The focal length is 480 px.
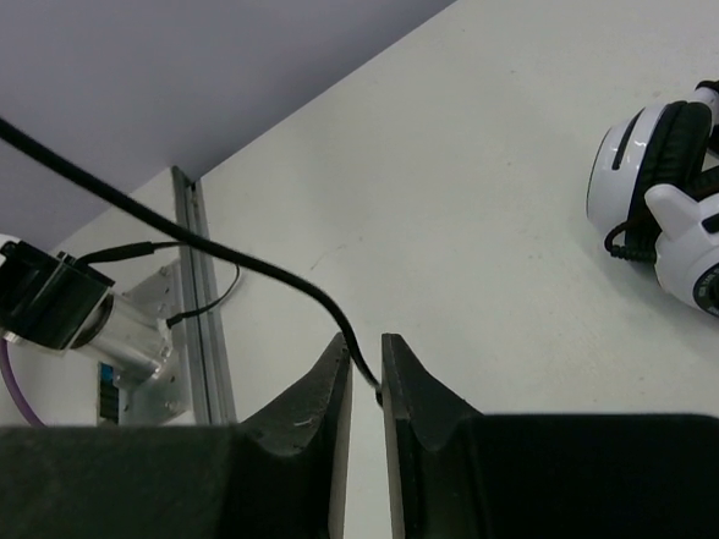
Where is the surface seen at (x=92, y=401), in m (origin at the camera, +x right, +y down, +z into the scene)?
(-0.291, 0.144, 0.529)

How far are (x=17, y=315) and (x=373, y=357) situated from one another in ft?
0.935

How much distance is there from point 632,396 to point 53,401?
1.950ft

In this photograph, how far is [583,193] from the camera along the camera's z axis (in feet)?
1.240

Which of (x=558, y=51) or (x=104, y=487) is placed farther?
(x=558, y=51)

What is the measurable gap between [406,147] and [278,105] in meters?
0.255

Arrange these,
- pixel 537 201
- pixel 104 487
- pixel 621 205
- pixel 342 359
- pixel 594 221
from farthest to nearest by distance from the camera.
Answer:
1. pixel 537 201
2. pixel 594 221
3. pixel 621 205
4. pixel 342 359
5. pixel 104 487

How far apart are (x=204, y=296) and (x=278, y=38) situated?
0.337m

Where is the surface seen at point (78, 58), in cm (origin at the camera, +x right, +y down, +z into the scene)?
(-32.7, -24.6, 56.1)

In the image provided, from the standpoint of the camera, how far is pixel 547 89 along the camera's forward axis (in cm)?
45.0

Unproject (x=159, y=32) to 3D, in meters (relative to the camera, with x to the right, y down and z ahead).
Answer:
(-0.235, -0.279, 0.564)

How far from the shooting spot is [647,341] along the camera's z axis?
303mm

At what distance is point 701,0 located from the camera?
1.365 ft

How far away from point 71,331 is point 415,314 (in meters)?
0.288

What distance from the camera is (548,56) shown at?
0.470 meters

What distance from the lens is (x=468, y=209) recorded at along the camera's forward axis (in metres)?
0.424

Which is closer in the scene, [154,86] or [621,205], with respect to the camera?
[621,205]

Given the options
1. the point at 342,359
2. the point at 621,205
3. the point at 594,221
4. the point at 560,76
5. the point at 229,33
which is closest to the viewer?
the point at 342,359

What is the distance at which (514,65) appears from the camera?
48.7cm

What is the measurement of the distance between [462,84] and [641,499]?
533mm

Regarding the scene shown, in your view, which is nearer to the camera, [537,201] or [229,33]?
[537,201]

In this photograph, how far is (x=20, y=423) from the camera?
568mm

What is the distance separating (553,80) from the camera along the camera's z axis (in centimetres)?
45.3
